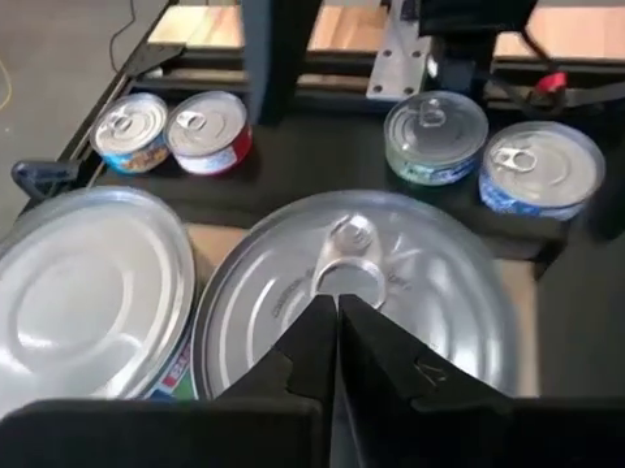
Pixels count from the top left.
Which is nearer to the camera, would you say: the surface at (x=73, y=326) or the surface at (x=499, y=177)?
The surface at (x=73, y=326).
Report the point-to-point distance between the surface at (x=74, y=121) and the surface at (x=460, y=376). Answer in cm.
Straight line: 203.1 centimeters.
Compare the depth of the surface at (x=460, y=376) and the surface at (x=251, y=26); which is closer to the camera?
The nearer one is the surface at (x=460, y=376).
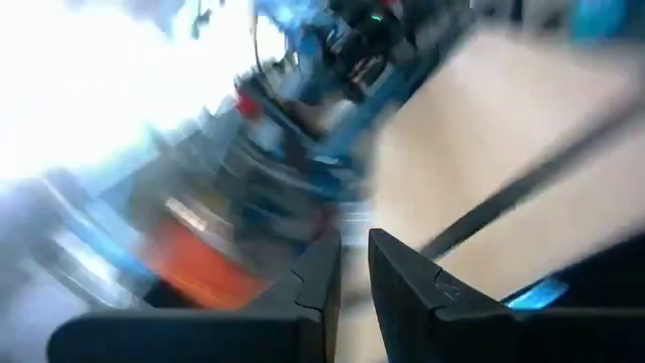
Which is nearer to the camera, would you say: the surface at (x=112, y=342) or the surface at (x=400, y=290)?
The surface at (x=112, y=342).
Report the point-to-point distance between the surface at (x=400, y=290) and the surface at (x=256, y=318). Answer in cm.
Straight line: 4.6 centimeters.
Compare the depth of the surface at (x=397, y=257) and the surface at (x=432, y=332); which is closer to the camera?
The nearer one is the surface at (x=432, y=332).
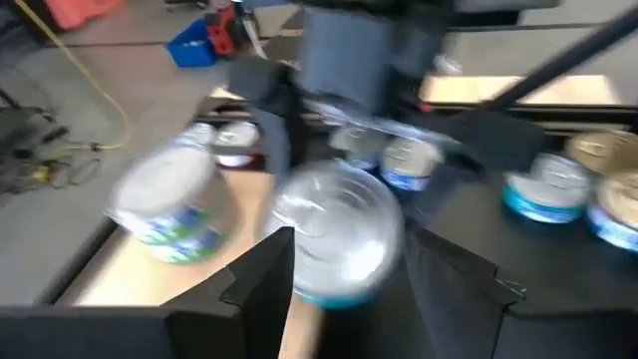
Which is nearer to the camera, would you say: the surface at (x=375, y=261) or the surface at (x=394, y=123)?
The surface at (x=375, y=261).
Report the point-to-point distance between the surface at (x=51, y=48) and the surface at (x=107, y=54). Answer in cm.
Straight line: 92.1 centimeters.
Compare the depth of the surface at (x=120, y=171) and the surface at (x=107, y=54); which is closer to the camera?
The nearer one is the surface at (x=120, y=171).
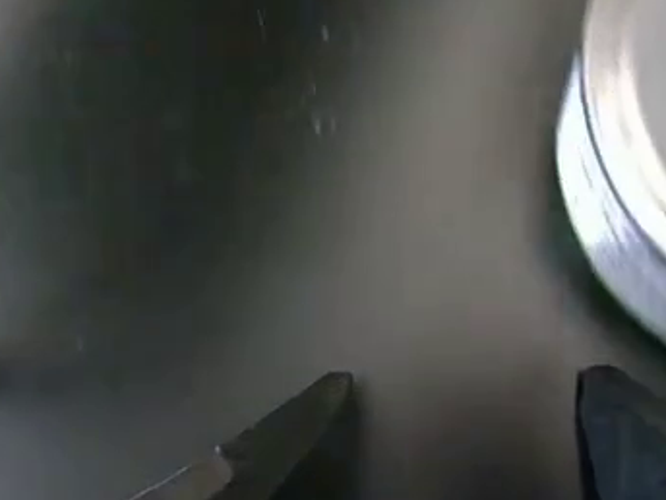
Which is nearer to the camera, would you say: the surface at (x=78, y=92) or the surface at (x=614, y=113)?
The surface at (x=614, y=113).
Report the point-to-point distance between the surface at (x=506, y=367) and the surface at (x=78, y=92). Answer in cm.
Straight line: 10.0 centimeters.
